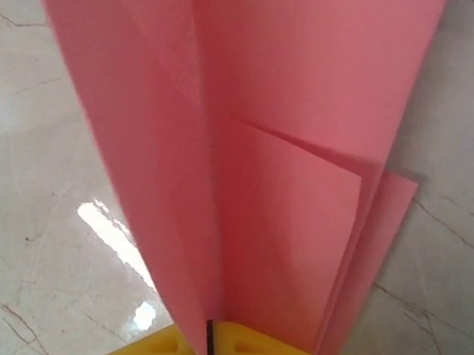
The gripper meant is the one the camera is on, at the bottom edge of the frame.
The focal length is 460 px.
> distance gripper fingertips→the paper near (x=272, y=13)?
I'd put it at 6.9 centimeters.
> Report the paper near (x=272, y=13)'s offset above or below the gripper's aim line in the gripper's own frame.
It's 6.0 centimeters up in the gripper's frame.
